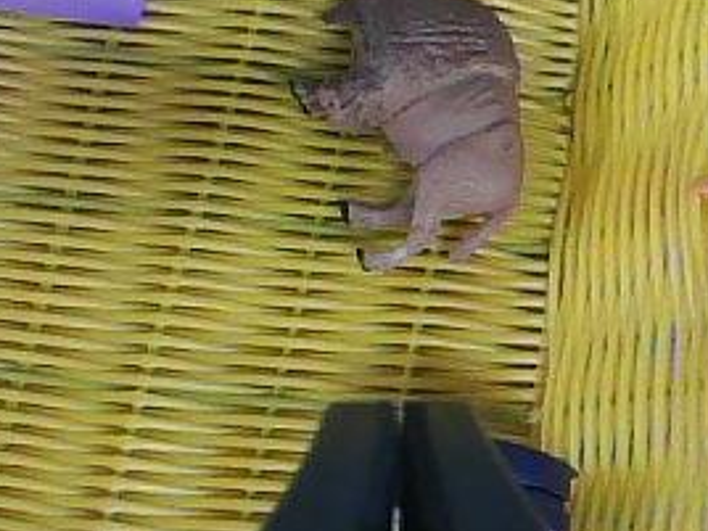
Along the viewing direction, how far away is the spot at pixel (x=334, y=88) in inches? Digits only. 14
Does the spot at pixel (x=682, y=220) fall at a range of less than 6 inches from the camera? (yes/no) No
Say the depth of the spot at pixel (x=624, y=505). Use inches. Digits only. 12
The spot at pixel (x=19, y=342) closer than 24 inches to the lens? (yes/no) Yes
So how far away from us is the spot at pixel (x=524, y=302) in this picture in inches? Digits only. 14
Tell me the distance from the camera to the spot at pixel (x=19, y=138). Use inches. Digits only. 14
